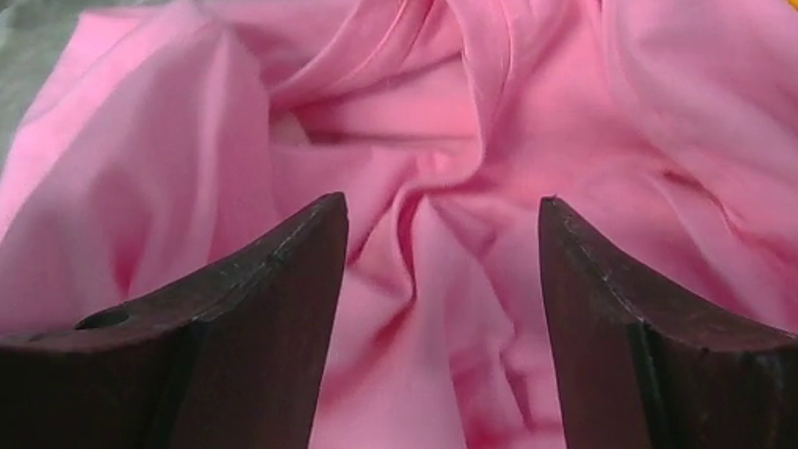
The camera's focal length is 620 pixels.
1. Please report the distance between the fingertips and the pink cloth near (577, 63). [cm] A rough figure will do. Leave out the unit.
8
